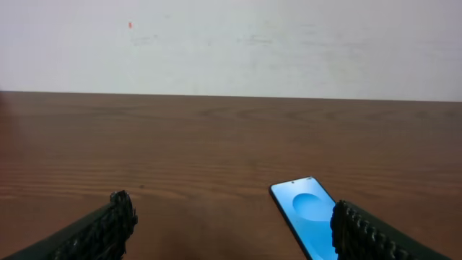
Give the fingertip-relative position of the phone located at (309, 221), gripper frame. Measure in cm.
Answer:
right by 9.4cm, down by 15.4cm, forward by 13.7cm
